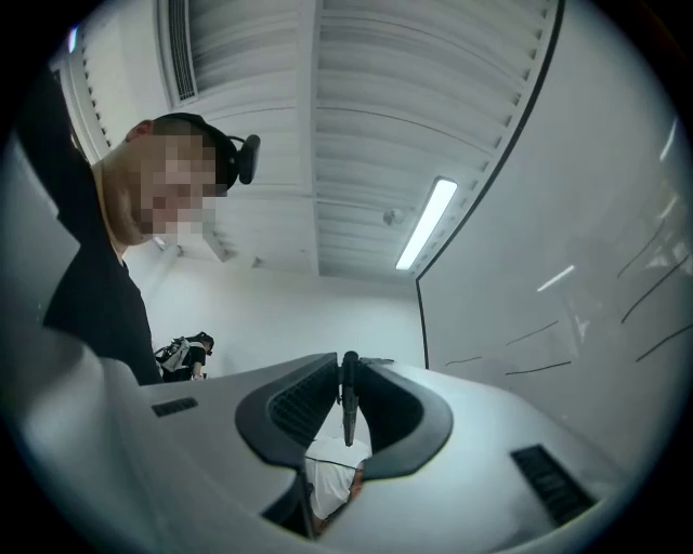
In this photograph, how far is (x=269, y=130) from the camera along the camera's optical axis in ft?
3.77

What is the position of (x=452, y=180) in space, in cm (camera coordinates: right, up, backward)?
(81.4, 74.7, -105.2)

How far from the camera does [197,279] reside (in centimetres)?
248.0

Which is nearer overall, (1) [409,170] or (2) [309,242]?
(1) [409,170]

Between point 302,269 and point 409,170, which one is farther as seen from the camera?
point 302,269

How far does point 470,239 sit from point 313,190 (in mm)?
1604

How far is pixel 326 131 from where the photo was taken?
1.18 metres

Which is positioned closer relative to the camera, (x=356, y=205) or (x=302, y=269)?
(x=356, y=205)

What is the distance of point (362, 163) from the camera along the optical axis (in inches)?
56.02

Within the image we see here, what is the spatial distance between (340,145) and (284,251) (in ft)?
6.05

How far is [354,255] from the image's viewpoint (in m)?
2.60

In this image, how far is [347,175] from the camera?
1.54 metres

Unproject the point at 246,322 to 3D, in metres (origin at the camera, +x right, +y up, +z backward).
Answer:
(-1.549, -0.728, -2.202)

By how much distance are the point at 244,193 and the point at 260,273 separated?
142.6 cm

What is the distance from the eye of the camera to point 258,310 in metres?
2.34

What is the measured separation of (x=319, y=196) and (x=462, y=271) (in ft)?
5.76

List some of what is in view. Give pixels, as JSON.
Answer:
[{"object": "marker", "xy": [348, 403]}]

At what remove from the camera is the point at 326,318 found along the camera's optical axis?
7.798ft
